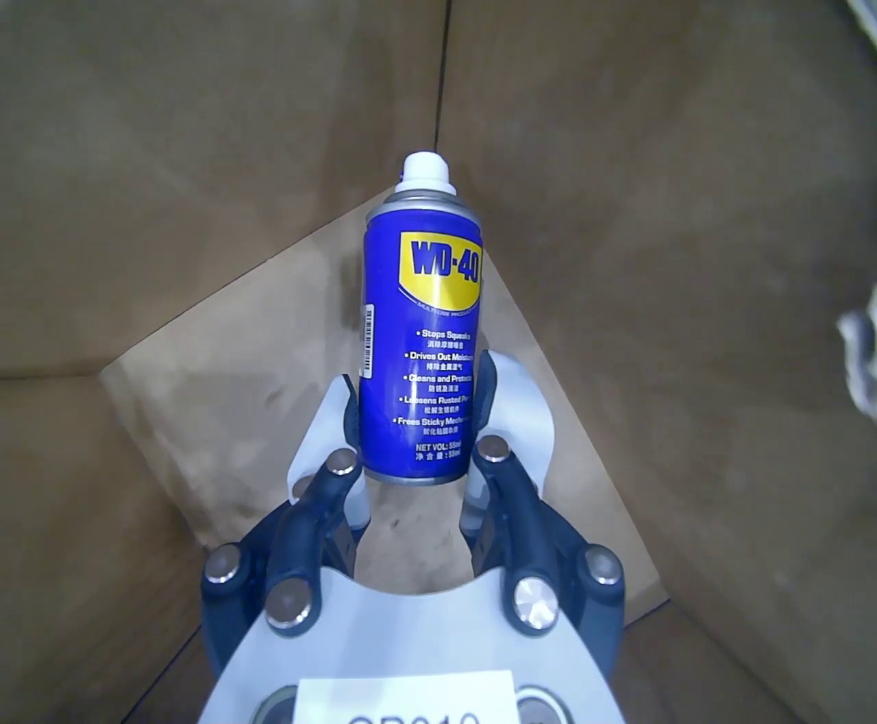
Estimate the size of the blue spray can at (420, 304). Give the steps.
True size: about 10.8 cm
Endpoints: (415, 485), (426, 151)
Size in pixels = sqrt((426 - 415)^2 + (485 - 151)^2) = 334 px
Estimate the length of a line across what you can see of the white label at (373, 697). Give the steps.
True size: about 3.4 cm
Endpoints: (296, 697), (515, 697)
Size in pixels = 515 - 296 = 219 px
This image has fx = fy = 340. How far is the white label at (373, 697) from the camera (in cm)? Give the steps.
Depth = focal length * true size / size in pixels = 340 * 3.4 / 219 = 5.3 cm
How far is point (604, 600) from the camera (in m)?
0.064
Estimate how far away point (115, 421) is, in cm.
16.9
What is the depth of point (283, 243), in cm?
17.3
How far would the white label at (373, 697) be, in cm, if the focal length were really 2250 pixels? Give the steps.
Depth = focal length * true size / size in pixels = 2250 * 3.4 / 219 = 34.9 cm
